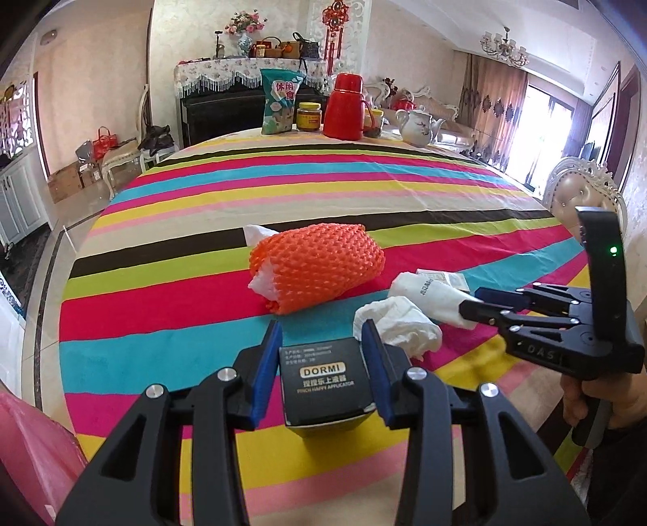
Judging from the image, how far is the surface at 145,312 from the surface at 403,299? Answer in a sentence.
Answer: The actual distance between the surface at 145,312 and the surface at 403,299 is close to 25.4cm.
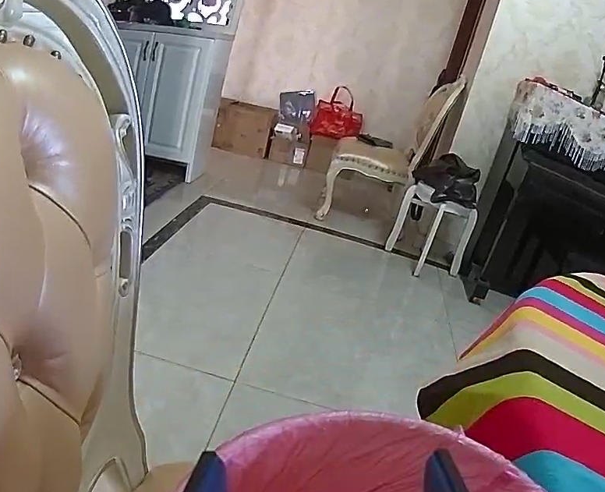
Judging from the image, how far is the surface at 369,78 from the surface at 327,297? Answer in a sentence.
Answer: The actual distance between the surface at 369,78 and the surface at 327,297 is close to 248.5cm.
